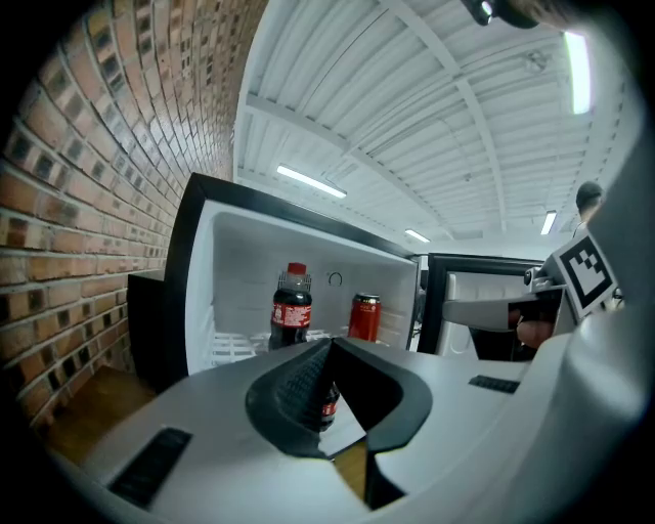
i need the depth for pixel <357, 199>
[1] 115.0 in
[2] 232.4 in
1
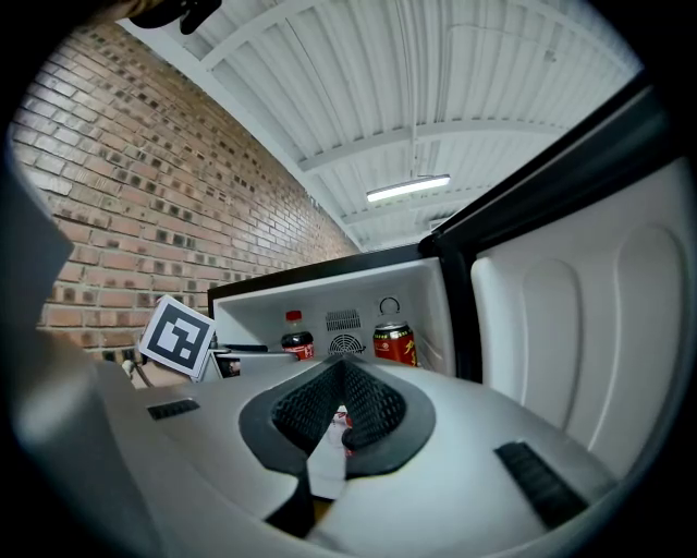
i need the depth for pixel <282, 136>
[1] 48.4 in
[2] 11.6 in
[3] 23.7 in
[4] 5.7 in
1
